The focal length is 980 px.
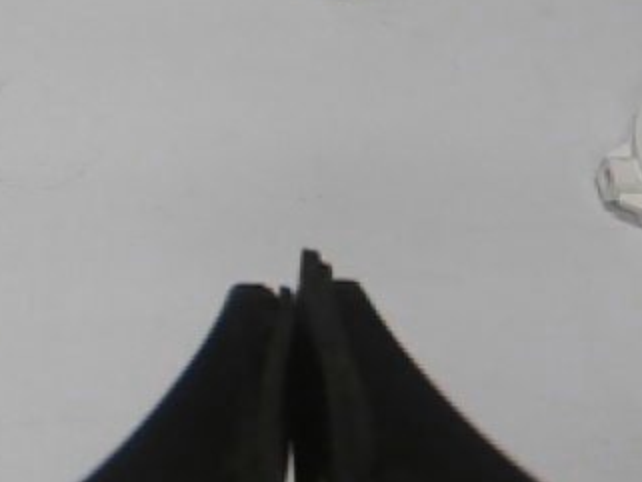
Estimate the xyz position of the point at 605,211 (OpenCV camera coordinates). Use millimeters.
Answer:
(114, -12, 400)

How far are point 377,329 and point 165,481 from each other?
1.52 inches

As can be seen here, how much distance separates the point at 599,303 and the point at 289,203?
122 mm

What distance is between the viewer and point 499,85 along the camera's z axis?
434 millimetres

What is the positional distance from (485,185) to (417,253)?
1.81 inches

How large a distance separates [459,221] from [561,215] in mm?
42

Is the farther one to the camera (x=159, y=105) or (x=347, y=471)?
(x=159, y=105)

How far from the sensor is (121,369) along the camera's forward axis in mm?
341

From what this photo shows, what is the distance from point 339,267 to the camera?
1.220ft

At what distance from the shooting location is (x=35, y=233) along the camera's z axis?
0.366 m

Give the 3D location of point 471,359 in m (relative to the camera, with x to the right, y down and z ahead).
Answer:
(0.053, 0.041, 0.357)

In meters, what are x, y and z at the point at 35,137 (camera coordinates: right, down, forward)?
(-0.115, -0.042, 0.390)

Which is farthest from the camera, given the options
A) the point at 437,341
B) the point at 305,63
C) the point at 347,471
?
the point at 305,63

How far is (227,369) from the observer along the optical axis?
101 mm

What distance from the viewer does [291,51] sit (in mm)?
432

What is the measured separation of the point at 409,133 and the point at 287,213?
6.8 centimetres

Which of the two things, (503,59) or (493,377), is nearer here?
(493,377)

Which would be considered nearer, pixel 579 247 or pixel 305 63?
pixel 579 247

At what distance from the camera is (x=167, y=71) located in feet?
1.370

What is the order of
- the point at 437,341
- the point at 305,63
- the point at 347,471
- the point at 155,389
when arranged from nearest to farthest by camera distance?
the point at 347,471
the point at 155,389
the point at 437,341
the point at 305,63

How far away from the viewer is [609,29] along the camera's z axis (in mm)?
460

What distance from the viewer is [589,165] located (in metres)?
0.412

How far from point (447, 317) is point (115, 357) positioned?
0.392ft
